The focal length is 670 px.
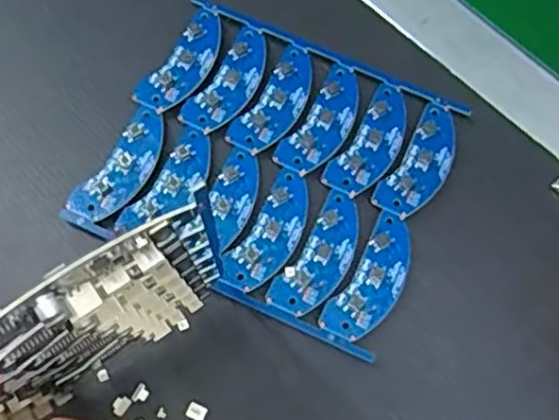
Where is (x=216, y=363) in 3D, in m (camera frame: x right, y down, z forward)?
(-0.028, 0.069, 0.300)

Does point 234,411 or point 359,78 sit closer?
point 234,411

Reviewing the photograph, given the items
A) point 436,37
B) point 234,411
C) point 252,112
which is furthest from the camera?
point 436,37

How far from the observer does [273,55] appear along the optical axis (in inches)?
13.70

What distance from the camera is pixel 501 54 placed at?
0.38m

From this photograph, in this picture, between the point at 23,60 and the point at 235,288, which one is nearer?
the point at 235,288

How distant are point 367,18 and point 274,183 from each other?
0.12 meters

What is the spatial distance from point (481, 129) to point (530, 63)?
6.5cm

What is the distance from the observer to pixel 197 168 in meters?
0.33

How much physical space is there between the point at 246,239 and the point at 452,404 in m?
0.12

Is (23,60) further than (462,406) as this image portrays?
Yes

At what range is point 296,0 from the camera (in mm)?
376

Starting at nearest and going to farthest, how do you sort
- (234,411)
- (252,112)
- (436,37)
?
(234,411) → (252,112) → (436,37)

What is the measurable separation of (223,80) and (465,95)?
5.05 inches

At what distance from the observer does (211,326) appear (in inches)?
11.94

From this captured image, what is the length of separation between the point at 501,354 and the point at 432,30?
0.18m

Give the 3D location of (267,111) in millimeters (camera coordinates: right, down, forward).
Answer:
(-6, -50, 336)

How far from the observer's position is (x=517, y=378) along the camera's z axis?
0.31m

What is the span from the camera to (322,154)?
33.0 centimetres

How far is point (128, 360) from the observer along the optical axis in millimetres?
299

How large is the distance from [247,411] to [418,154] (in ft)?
0.48

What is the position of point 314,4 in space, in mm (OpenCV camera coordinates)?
(20, -116, 375)

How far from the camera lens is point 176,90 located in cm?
33.7
